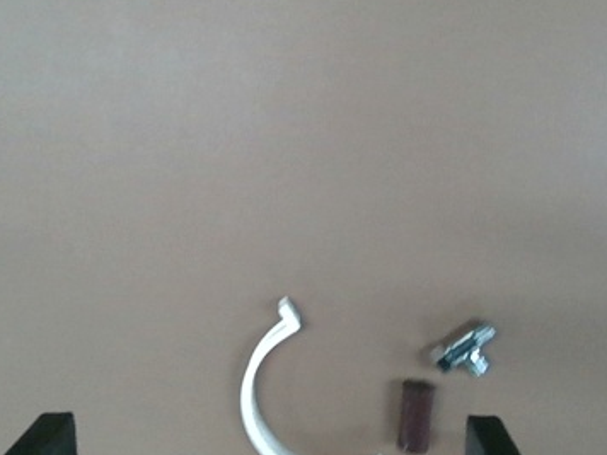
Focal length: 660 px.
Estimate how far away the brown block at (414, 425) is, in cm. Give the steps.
Real span ≈ 6.7 cm
Endpoints: (411, 454), (419, 381)
Span in the image = √((419 − 411)² + (454 − 381)²) = 73 px
Distance = focal length × real span ÷ span in the image = 660 × 6.7 ÷ 73 = 60.6 cm
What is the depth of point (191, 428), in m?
0.627
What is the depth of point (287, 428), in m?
0.623
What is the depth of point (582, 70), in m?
0.575
